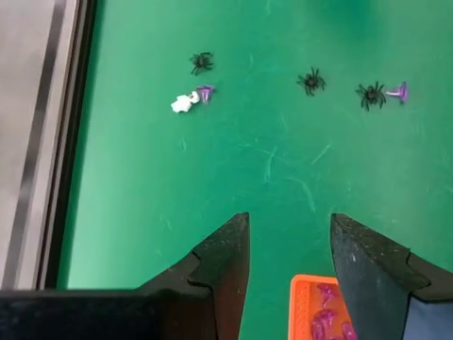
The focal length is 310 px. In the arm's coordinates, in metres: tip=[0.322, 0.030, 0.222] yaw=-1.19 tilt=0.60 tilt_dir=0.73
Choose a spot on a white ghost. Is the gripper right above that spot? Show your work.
White ghost: pixel (186, 100)
Going straight down, the gripper lands at: (322, 233)
Offset right in the image: about -0.158 m
Offset up in the image: about 0.162 m
Image right, in the arm's axes = (cos(yaw), sin(yaw)) = (cos(-1.19), sin(-1.19)) = (0.372, -0.928)
Image up, in the arm's axes = (-sin(yaw), cos(yaw)) = (0.928, 0.372)
Move = offset right * image right + offset up * image up = -0.158 * (0.372, -0.928) + 0.162 * (0.928, 0.372) = (0.092, 0.207) m
New position = tip + move = (0.322, 0.030) + (0.092, 0.207) = (0.414, 0.237) m
Length of the move = sqrt(0.092^2 + 0.207^2) = 0.227 m
Lined up (within 0.02 m)? 0.227 >= 0.02, so no
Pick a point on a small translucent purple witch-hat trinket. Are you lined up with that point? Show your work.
Small translucent purple witch-hat trinket: pixel (399, 93)
Going straight down, the gripper lands at: (322, 233)
Offset right in the image: about 0.089 m
Offset up in the image: about 0.146 m
Image right, in the arm's axes = (cos(yaw), sin(yaw)) = (cos(-1.19), sin(-1.19)) = (0.372, -0.928)
Image up, in the arm's axes = (-sin(yaw), cos(yaw)) = (0.928, 0.372)
Move = offset right * image right + offset up * image up = 0.089 * (0.372, -0.928) + 0.146 * (0.928, 0.372) = (0.169, -0.028) m
New position = tip + move = (0.322, 0.030) + (0.169, -0.028) = (0.491, 0.002) m
Length of the move = sqrt(0.169^2 + (-0.028)^2) = 0.171 m
Lined up (within 0.02 m)? 0.171 >= 0.02, so no
